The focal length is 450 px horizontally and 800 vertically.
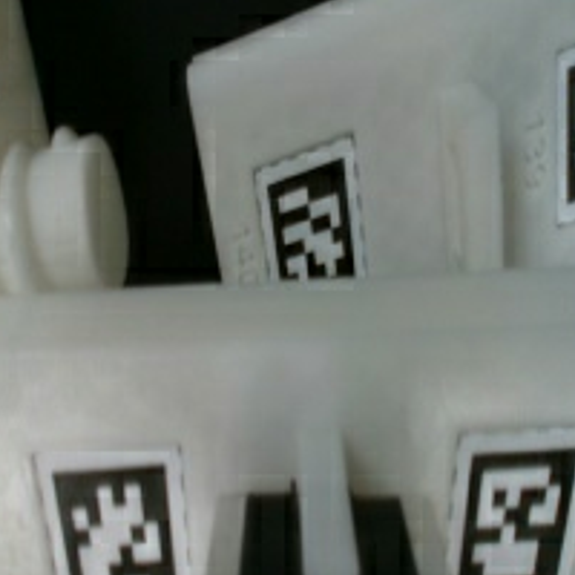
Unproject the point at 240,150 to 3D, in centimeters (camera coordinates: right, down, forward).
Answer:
(-1.2, -1.9, 11.4)

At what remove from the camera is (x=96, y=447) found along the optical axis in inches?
2.93

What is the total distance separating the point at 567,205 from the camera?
0.116 m

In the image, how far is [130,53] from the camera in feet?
0.397

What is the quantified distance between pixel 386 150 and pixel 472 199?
22mm

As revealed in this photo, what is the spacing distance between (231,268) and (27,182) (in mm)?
48

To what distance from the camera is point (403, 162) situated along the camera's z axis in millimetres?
114

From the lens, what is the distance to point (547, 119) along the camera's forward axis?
11.1 cm

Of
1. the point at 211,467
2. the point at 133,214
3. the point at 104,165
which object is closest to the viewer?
the point at 211,467

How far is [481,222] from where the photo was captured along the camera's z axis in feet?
0.330

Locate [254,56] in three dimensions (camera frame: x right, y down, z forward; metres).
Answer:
(-0.008, -0.032, 0.110)

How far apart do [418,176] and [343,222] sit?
0.065ft

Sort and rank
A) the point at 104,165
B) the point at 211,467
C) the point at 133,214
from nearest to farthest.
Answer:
the point at 211,467
the point at 104,165
the point at 133,214

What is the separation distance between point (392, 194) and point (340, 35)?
26mm

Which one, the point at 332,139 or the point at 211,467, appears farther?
the point at 332,139

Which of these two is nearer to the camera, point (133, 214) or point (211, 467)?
point (211, 467)

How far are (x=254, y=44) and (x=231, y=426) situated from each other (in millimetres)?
59

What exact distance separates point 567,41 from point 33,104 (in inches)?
5.16

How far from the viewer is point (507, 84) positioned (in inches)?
4.30

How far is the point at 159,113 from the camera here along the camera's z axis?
0.408ft

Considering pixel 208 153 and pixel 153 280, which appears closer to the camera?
pixel 208 153

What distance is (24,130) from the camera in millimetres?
112

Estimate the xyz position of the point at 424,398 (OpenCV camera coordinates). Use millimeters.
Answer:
(22, 10, 72)
